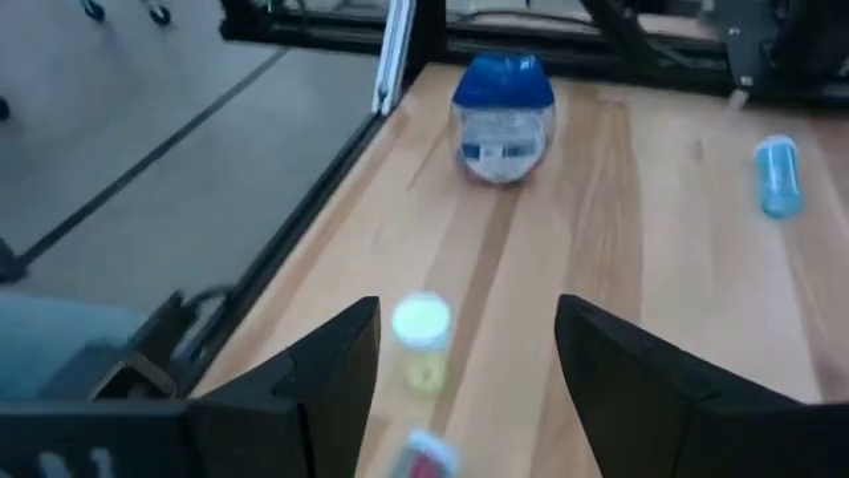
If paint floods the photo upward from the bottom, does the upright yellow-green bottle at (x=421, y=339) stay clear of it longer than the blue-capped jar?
no
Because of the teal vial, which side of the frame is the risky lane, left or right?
right
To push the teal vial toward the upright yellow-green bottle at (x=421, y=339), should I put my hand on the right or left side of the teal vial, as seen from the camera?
right
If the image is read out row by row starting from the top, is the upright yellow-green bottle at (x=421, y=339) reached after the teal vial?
yes
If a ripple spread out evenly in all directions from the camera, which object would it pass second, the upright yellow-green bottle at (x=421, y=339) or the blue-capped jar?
the blue-capped jar
